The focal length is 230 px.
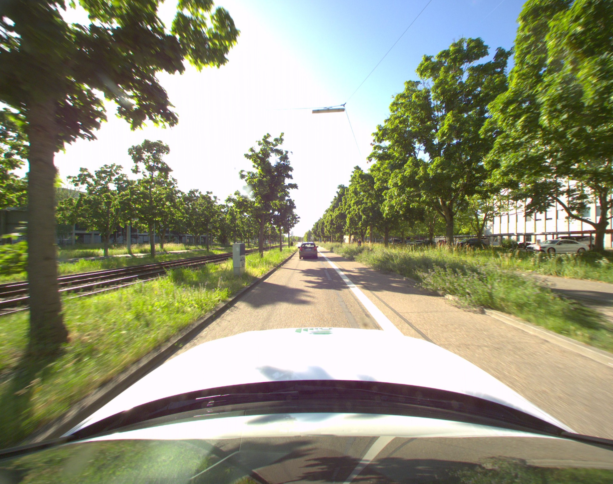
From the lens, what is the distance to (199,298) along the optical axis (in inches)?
205

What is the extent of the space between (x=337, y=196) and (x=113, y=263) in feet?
136

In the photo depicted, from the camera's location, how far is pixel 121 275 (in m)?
12.4

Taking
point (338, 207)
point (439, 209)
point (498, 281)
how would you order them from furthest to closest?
point (338, 207)
point (439, 209)
point (498, 281)

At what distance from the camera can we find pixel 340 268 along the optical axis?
13.1m

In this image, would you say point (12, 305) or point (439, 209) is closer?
point (12, 305)

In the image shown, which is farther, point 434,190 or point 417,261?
point 434,190

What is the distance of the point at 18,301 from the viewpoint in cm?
678

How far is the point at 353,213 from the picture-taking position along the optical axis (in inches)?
1103

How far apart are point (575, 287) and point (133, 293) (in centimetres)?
1236

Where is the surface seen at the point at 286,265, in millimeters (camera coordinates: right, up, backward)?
(-1617, -1639, -15282)

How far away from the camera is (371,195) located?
29796 mm

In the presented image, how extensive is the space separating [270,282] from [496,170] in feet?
28.6

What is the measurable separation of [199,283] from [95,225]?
3342cm

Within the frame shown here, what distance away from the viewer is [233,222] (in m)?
43.7

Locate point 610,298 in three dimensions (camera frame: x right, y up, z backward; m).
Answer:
(6.65, -1.26, -5.09)

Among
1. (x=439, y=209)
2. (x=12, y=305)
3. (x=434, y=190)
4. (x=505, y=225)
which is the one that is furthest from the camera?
(x=505, y=225)

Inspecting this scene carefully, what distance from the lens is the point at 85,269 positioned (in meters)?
13.5

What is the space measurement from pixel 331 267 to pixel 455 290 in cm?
838

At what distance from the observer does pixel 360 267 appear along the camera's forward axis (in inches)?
525

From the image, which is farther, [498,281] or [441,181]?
[441,181]

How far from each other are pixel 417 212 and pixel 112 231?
4080 centimetres

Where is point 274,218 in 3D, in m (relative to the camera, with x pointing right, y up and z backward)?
(-3.87, 2.39, -24.42)
